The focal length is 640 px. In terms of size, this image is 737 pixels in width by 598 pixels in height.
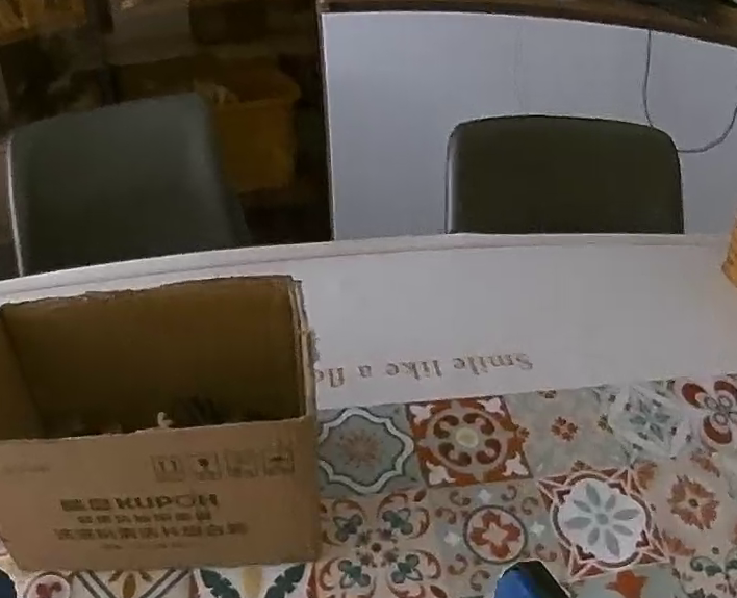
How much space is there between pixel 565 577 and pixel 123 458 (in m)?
0.323

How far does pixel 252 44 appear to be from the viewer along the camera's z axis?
128.0 centimetres

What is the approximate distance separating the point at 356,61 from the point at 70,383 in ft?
2.784

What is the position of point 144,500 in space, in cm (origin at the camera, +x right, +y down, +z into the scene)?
(-13.8, 12.5, 36.8)

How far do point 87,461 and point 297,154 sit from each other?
44.86 inches

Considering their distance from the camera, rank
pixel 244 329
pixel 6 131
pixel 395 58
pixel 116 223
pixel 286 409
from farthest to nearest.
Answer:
pixel 6 131, pixel 395 58, pixel 116 223, pixel 286 409, pixel 244 329

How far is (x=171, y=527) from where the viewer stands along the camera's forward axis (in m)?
0.388

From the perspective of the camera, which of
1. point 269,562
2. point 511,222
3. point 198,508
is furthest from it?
point 511,222

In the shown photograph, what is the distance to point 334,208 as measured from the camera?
128.7 centimetres

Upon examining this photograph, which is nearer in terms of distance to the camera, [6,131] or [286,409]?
[286,409]

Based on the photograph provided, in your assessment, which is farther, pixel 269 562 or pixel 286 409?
pixel 286 409

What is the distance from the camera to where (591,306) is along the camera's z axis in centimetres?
71.3

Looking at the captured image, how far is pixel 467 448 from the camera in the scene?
531mm

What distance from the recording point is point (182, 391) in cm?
50.7

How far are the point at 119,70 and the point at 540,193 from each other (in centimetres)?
91.2

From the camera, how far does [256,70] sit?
1.310m

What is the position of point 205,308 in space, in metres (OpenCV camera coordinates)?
(-0.120, 0.006, 0.465)

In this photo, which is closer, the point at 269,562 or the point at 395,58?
the point at 269,562

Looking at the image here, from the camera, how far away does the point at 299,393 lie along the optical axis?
52.3 centimetres

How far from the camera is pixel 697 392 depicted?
0.597 meters

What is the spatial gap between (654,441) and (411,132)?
82.6 cm

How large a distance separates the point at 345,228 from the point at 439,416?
795mm

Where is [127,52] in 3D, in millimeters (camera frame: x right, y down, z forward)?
(-481, -538, 1220)
